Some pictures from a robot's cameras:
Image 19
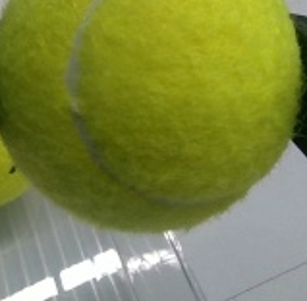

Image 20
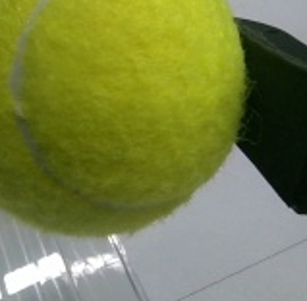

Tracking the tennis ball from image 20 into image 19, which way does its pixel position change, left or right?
right
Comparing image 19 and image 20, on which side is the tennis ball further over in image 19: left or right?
right
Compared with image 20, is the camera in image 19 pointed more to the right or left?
left
